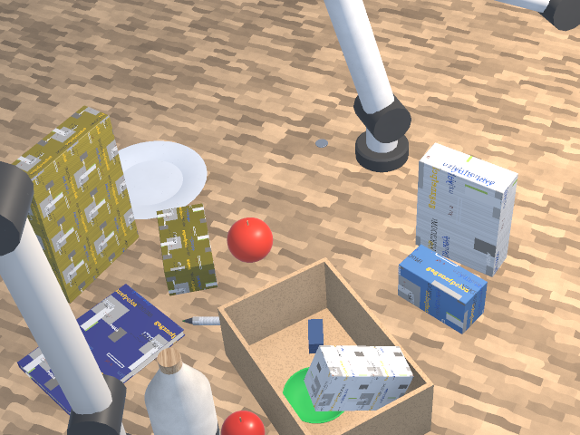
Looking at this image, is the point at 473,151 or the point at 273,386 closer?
the point at 273,386

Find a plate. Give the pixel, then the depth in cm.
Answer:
(161, 176), 193.0 cm

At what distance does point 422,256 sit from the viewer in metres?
1.63

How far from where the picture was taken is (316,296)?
1.63 meters

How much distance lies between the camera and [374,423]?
1.37m

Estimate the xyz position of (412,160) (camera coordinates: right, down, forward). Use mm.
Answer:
(244, -113, 1922)

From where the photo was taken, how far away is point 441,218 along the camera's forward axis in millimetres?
1673

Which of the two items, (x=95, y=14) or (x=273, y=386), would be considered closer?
(x=273, y=386)

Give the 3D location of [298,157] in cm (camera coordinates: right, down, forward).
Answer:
(1.7, -12.2, 195.1)

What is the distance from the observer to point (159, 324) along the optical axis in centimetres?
164.2

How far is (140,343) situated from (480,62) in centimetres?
101.4

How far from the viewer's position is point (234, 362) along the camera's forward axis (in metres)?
1.57

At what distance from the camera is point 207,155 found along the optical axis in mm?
1973

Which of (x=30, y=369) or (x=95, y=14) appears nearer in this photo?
(x=30, y=369)

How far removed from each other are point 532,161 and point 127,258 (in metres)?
0.81

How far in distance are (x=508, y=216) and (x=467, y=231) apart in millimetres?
75

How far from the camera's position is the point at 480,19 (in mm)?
2261

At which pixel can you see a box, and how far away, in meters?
(79,199), 1.625 meters

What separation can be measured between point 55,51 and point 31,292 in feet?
4.14
